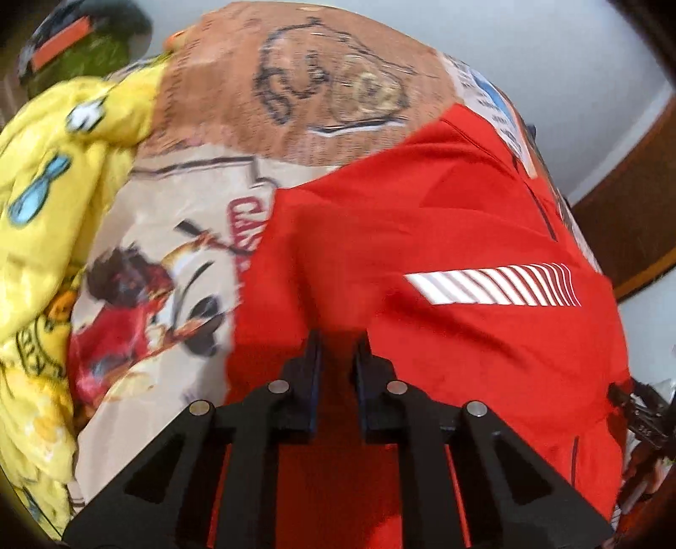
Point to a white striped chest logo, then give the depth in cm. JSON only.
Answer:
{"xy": [494, 287], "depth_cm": 14.6}

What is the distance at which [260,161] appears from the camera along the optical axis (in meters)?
0.26

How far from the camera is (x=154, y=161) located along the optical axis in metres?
0.21

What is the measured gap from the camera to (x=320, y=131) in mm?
279

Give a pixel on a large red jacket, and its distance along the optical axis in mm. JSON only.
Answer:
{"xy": [444, 237], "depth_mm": 186}

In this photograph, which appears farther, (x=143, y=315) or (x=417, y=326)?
(x=143, y=315)

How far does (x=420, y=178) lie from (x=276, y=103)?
0.18 meters

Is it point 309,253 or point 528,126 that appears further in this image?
point 528,126

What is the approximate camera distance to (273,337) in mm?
137

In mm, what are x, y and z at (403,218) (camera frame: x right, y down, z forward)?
(53, -43, 206)

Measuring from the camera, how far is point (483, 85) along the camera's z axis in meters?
0.34

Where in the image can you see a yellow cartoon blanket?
(47, 220)

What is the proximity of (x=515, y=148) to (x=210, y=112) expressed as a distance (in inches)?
15.89

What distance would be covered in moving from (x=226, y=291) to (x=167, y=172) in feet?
0.49

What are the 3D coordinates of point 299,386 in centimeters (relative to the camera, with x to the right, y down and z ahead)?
(-1.3, 3.7, 7.7)

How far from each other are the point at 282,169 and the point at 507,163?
0.847 feet

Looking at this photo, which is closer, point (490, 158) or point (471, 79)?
point (490, 158)

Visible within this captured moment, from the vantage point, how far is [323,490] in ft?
0.31

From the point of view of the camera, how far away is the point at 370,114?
29.0 cm

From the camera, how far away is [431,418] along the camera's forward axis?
6.0cm
